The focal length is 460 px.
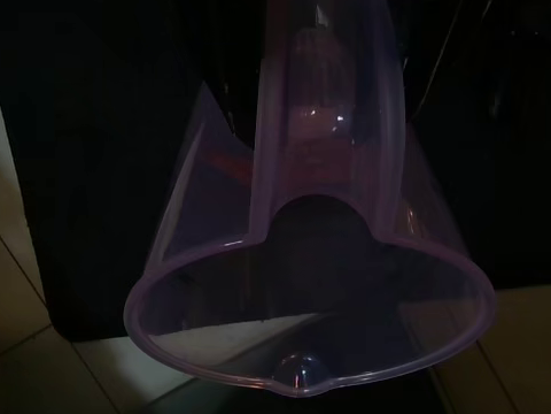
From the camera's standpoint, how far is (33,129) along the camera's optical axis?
68.2cm

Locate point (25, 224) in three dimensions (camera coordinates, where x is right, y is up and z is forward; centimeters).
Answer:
(-39.8, -2.8, 71.4)

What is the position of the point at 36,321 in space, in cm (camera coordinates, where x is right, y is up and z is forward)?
(-40.7, -19.4, 76.0)

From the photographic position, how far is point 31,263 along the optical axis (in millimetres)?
729

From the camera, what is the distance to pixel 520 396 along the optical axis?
2.391ft

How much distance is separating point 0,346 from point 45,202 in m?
0.292

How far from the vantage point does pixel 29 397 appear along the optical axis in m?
0.811

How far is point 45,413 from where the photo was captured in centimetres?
81.7

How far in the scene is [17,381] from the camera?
804 millimetres

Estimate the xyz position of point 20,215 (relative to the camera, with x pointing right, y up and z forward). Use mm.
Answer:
(-406, -14, 711)

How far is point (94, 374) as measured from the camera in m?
0.779

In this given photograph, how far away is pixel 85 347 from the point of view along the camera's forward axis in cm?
76.4

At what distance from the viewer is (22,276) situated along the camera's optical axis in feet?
2.420
